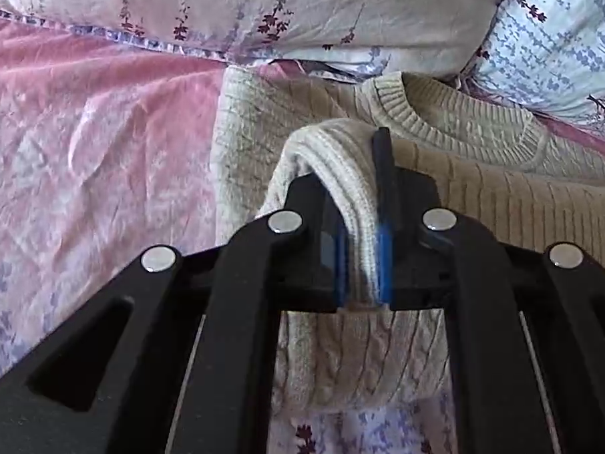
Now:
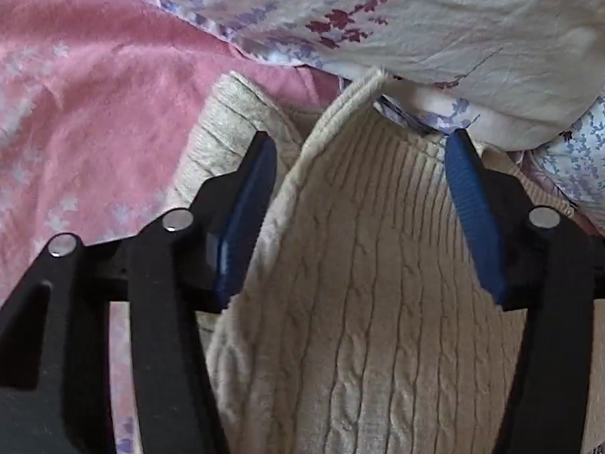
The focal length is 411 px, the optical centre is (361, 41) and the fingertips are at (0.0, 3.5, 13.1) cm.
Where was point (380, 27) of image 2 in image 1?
[291, 16]
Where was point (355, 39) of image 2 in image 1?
[284, 28]
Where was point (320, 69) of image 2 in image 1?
[282, 59]
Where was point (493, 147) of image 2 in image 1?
[420, 75]
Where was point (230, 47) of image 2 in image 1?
[229, 64]
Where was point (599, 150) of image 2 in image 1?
[514, 56]
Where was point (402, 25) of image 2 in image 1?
[301, 11]
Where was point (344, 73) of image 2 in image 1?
[296, 56]
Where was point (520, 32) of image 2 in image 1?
out of view
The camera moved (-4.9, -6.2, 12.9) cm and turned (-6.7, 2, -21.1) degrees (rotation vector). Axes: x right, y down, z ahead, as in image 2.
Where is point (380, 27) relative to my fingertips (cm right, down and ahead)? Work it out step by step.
Same point in image 1: (291, 16)
Lens distortion: small
With the camera's turn undone = (291, 16) rotated by (6.7, -2, 21.1) degrees = (298, -59)
Parallax in y = -59 - 27 = -86 px
Pixels from centre = -59 - 41 = -100 px
Depth = (focal length × move down - pixels from centre × move ahead) / parallax = (411 × (-6.2) - (-100) × 12.9) / (-86) = (-2548.2 - (-1290)) / (-86) = -1258.2 / (-86) = 14.6 cm
Right of the camera = (x - centre x) × depth / focal length = (380 - 361) × 14.6 / 411 = 0.7 cm
Down from the camera = (y - centre y) × depth / focal length = (27 - 41) × 14.6 / 411 = -0.5 cm
Offset = (right, down, depth) - fingertips = (0.7, -0.5, 14.6) - (0.0, 3.5, 13.1) = (0.7, -4.0, 1.5) cm
Between the fingers? no
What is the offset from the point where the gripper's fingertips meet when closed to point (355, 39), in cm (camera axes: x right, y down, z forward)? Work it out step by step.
Same point in image 1: (284, 28)
Lens distortion: small
With the camera's turn undone = (284, 28) rotated by (6.7, -2, 21.1) degrees = (287, -50)
Parallax in y = -50 - 39 = -89 px
Pixels from centre = -50 - 41 = -91 px
Depth = (focal length × move down - pixels from centre × move ahead) / parallax = (411 × (-6.2) - (-91) × 12.9) / (-89) = (-2548.2 - (-1173.9)) / (-89) = -1374.3 / (-89) = 15.4 cm
Right of the camera = (x - centre x) × depth / focal length = (355 - 361) × 15.4 / 411 = -0.2 cm
Down from the camera = (y - centre y) × depth / focal length = (39 - 41) × 15.4 / 411 = -0.1 cm
Offset = (right, down, depth) - fingertips = (-0.2, -0.1, 15.4) - (0.0, 3.5, 13.1) = (-0.2, -3.6, 2.3) cm
Between the fingers? no
